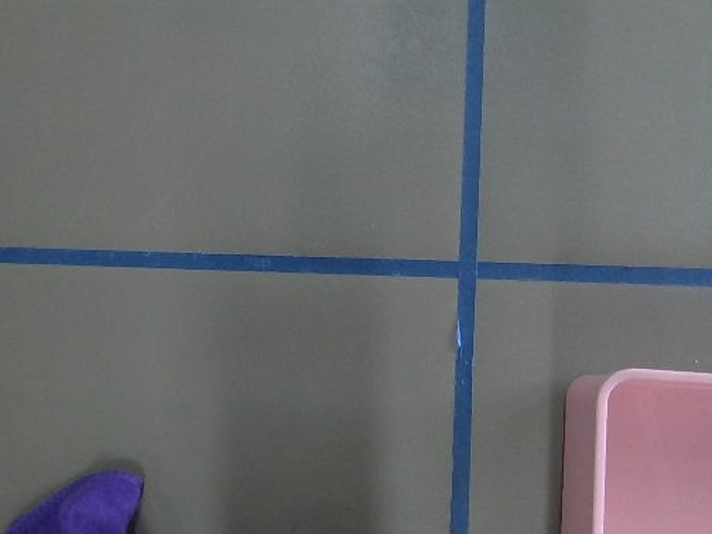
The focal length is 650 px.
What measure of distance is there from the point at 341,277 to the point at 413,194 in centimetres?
6.5

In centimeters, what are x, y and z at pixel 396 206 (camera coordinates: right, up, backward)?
(2.4, 3.5, -38.5)

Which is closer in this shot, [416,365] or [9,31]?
[416,365]

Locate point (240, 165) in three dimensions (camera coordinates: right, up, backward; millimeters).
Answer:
(-69, 61, -397)

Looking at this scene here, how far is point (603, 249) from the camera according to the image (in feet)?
1.218

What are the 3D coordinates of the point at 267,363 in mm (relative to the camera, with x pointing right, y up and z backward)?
(-52, -57, -384)

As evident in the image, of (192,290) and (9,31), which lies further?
(9,31)

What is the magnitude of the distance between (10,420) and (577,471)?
0.328m

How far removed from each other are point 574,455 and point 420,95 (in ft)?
0.719

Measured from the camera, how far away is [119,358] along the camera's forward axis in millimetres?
394

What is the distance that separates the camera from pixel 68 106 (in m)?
0.411

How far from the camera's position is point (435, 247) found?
0.381 meters

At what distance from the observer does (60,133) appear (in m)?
0.410

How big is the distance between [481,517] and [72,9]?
39.6cm

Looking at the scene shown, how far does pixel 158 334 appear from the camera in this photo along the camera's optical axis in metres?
0.393

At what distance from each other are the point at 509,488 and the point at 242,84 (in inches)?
11.22

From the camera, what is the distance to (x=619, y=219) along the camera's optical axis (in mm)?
372

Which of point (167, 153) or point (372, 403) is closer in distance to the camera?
point (372, 403)

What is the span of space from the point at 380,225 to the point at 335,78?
94 mm

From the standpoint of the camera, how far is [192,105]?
0.404 metres

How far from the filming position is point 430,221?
0.383 m
